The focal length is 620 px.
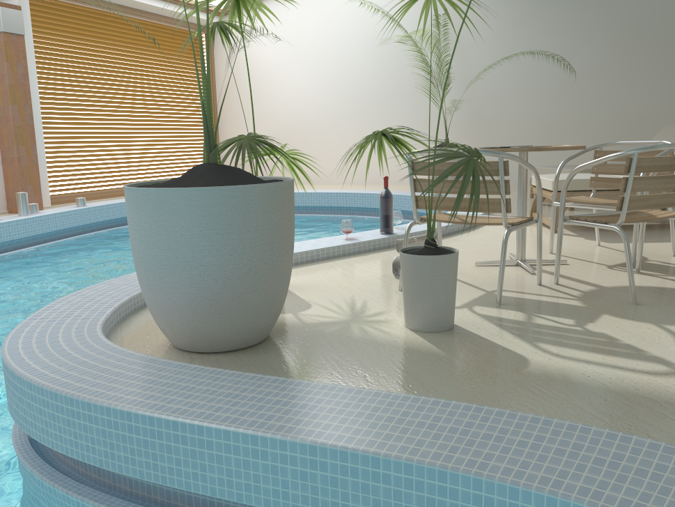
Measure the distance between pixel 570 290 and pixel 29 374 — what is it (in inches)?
98.2

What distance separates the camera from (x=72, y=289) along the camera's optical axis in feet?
15.3

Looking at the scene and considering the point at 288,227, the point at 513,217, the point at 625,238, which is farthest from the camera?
the point at 513,217

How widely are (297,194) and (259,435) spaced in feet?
24.7

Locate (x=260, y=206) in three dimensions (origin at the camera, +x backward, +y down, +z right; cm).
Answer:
(-222, -17, -28)

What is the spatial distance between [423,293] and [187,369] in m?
1.01

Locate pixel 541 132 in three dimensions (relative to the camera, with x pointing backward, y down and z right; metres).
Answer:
(-9.69, -1.89, 3.20)

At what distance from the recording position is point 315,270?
12.6 ft

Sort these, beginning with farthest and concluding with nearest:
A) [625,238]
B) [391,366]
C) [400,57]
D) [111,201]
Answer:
[400,57] → [111,201] → [625,238] → [391,366]

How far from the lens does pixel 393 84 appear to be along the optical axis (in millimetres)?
10555

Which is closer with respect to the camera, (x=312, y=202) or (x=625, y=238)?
(x=625, y=238)

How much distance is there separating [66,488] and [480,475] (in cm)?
132

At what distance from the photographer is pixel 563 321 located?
2655 mm

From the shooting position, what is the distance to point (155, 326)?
2756 millimetres

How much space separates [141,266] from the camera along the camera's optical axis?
7.51 ft

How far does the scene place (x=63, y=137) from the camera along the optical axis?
9.15 meters

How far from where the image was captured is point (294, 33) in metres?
11.2

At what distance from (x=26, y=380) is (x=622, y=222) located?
259 cm

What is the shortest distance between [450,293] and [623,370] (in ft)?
2.34

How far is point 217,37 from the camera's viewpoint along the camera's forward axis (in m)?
11.9

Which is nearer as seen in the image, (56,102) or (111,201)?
(111,201)

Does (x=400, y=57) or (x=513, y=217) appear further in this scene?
(x=400, y=57)

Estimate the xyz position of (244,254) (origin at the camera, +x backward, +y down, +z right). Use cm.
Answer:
(-222, 0, -33)
